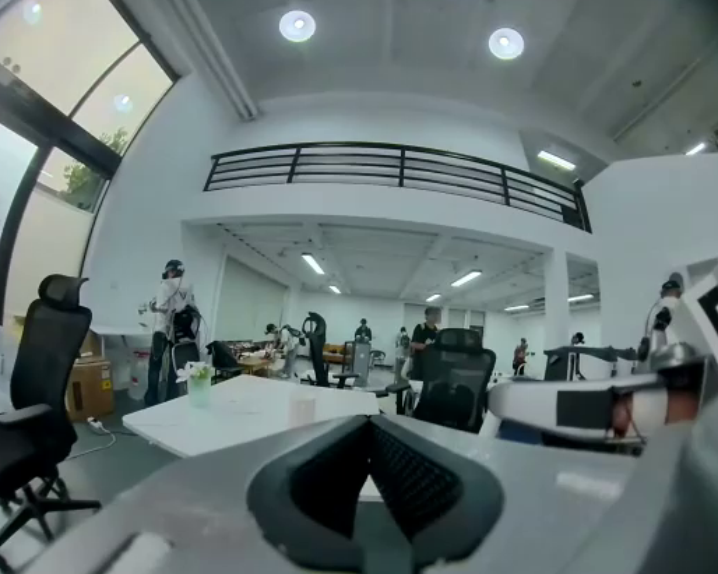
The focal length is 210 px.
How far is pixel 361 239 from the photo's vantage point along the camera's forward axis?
3.448 metres

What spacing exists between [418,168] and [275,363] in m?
4.708

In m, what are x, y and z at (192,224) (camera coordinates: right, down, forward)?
(-2.594, -1.034, 2.776)

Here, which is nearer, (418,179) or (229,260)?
(418,179)

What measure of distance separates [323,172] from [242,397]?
289.2 centimetres

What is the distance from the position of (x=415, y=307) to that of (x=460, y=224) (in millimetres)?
3295

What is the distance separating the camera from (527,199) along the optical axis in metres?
2.505

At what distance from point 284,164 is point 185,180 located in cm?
156.7

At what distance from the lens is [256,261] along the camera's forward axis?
4704 mm

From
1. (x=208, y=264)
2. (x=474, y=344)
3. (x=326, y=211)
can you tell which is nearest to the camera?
(x=474, y=344)

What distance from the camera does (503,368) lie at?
15.496 feet

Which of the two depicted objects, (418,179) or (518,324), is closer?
(418,179)

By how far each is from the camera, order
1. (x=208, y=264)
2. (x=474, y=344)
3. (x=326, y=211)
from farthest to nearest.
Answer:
(x=208, y=264) → (x=326, y=211) → (x=474, y=344)

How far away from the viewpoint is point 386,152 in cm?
273.8

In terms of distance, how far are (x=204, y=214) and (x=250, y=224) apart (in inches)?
31.19

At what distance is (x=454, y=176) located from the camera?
8.550 feet

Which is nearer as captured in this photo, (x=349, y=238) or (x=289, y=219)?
(x=289, y=219)

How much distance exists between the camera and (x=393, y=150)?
2.734m

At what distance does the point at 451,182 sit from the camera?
8.514ft

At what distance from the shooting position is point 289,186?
100.02 inches

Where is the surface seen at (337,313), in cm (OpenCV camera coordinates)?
(-58.2, 71.0, 559.5)

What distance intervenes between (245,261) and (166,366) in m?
3.195

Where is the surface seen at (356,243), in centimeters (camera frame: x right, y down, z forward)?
(-3.6, -75.1, 363.0)
